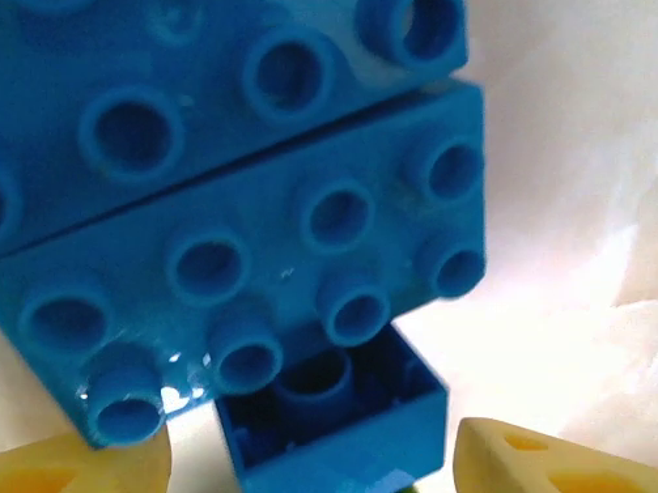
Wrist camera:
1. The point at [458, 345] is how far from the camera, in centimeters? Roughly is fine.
Approximately 12 cm.
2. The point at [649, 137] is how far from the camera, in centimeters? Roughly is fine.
Approximately 11 cm.
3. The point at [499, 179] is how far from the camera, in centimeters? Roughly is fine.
Approximately 10 cm.
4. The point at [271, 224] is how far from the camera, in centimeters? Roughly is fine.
Approximately 6 cm.
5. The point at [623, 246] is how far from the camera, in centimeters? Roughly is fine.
Approximately 13 cm.
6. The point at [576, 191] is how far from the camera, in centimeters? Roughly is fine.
Approximately 11 cm.
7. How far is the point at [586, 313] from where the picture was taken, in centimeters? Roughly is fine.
Its depth is about 14 cm.
